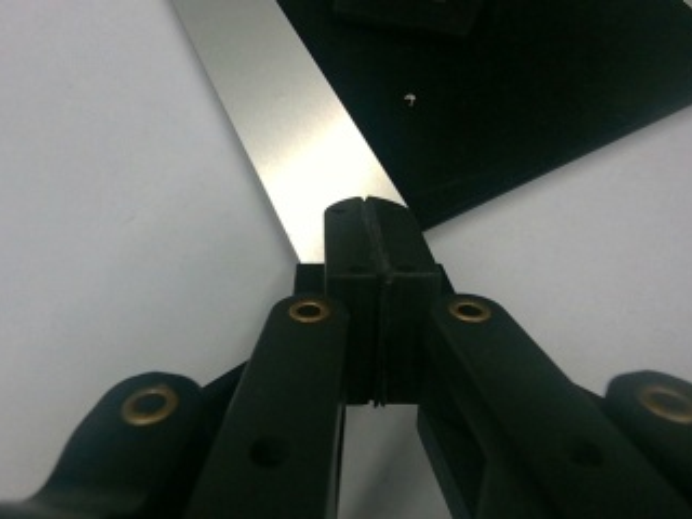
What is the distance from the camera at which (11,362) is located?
0.105 meters

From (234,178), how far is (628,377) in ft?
0.321

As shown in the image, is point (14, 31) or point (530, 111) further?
point (14, 31)

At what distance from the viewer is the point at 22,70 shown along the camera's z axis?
14.3 cm

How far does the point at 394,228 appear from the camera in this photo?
0.307 feet

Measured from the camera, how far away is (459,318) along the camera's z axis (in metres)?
0.074

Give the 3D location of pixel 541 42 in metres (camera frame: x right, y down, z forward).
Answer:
(0.056, -0.062, 0.135)

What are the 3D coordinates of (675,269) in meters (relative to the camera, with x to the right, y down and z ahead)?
(0.076, 0.002, 0.110)

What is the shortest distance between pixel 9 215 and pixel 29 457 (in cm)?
6.3

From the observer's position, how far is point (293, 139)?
125mm

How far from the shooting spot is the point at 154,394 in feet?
0.197

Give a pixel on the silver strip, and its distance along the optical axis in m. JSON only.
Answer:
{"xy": [295, 141], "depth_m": 0.125}

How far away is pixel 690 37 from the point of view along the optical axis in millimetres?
137

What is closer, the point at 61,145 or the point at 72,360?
the point at 72,360

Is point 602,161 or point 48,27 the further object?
point 48,27

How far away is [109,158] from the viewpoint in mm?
128

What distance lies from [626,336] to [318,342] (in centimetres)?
7.4

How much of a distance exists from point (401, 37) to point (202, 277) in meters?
0.087
